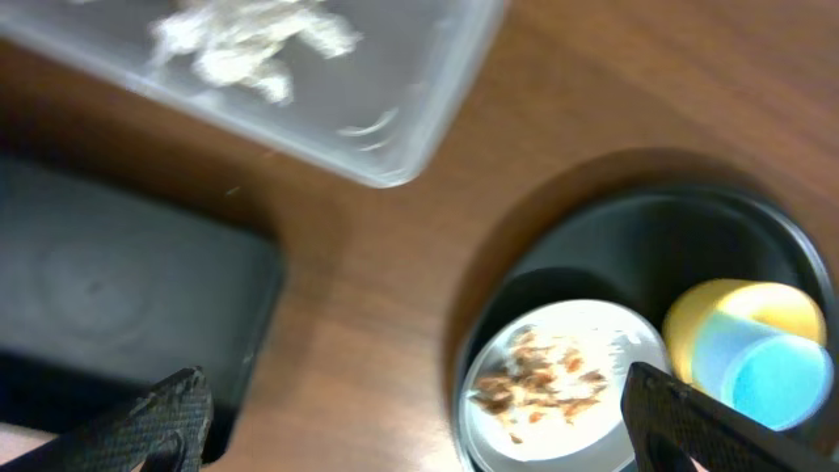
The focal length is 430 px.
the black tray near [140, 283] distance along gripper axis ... 20.4 cm
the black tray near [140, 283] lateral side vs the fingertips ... left
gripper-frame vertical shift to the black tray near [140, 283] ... down 10.2 cm
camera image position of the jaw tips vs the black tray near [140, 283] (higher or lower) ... lower
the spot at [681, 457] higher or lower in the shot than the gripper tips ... lower
